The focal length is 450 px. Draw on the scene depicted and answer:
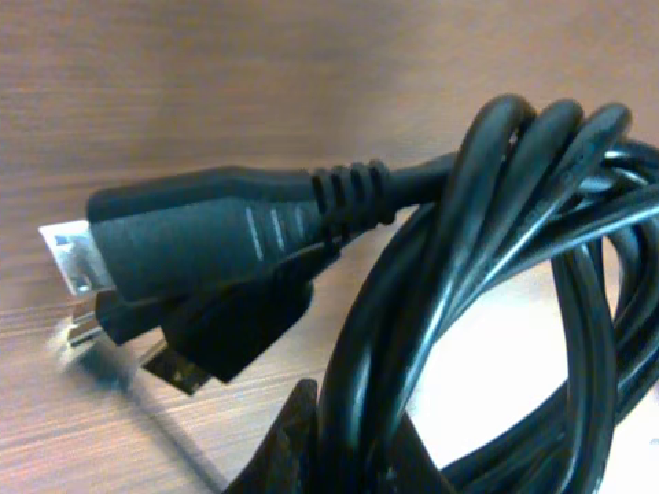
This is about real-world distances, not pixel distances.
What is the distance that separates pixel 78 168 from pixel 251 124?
2.87 inches

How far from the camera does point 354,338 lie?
0.077 metres

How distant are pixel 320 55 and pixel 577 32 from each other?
0.652ft

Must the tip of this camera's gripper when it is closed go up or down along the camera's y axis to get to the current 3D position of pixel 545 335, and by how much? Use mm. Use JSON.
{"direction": "down", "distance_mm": 28}

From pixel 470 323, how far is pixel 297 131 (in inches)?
6.16

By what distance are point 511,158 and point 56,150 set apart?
0.556 ft

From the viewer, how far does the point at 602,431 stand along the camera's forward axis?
0.325 ft

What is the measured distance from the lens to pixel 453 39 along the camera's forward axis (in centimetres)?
25.2

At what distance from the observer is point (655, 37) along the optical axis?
335 millimetres

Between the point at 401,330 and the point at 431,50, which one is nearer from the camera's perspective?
the point at 401,330

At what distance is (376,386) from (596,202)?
58 millimetres

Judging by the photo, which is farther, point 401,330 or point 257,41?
point 257,41

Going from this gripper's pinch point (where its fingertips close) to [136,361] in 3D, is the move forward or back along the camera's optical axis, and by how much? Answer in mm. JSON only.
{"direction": "forward", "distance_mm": 99}

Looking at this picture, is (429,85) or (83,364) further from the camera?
(429,85)

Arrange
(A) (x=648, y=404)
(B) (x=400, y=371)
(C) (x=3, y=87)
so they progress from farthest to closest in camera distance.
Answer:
(A) (x=648, y=404), (C) (x=3, y=87), (B) (x=400, y=371)

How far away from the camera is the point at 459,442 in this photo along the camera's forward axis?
0.276 meters

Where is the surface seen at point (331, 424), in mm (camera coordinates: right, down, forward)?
(0, 29, 72)

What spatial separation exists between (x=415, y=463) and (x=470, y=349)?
0.229m

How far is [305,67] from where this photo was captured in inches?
8.49

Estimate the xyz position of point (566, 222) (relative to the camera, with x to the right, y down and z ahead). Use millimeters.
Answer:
(47, -5, 85)

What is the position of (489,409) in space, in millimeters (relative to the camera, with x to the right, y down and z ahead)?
(105, 107, 286)

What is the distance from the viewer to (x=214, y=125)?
200 millimetres

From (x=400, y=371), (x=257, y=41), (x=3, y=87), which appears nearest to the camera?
(x=400, y=371)

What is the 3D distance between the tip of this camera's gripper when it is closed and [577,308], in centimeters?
5.6

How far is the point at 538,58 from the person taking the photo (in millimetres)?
282

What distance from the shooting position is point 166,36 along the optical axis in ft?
0.621

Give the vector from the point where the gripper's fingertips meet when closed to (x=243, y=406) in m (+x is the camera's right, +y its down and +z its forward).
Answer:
(-0.045, 0.043, 0.120)
